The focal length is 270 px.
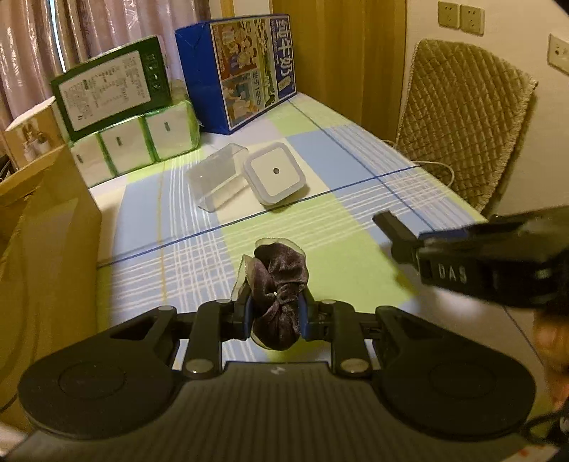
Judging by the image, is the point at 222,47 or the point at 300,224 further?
the point at 222,47

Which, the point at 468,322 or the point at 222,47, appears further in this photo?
the point at 222,47

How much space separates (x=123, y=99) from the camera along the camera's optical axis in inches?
13.78

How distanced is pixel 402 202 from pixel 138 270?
331 mm

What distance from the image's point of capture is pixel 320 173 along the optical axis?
37.1cm

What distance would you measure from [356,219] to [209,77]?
35.2cm

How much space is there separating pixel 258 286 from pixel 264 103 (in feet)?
1.678

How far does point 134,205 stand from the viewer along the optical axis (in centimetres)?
35.6

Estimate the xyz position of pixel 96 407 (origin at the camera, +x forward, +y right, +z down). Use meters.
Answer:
(0.037, -0.039, 0.040)

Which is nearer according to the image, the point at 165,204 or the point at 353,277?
the point at 353,277

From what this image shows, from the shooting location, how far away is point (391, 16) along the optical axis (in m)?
0.620

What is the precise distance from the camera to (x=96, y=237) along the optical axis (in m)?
0.300

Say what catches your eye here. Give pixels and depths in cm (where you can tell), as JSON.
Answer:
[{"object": "cardboard box", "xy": [49, 213], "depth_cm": 18.5}, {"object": "white square night light", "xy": [275, 172], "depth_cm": 31.3}, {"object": "dark velvet scrunchie", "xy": [279, 284], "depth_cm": 13.9}, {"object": "clear plastic box", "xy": [217, 175]}]

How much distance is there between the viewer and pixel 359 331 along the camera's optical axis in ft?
0.253

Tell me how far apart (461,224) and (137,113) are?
51.3 cm

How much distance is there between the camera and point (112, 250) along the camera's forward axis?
0.295 metres

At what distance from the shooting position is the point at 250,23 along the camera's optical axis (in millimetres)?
412

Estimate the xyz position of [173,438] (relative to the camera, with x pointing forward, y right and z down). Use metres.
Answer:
(0.036, -0.020, 0.041)
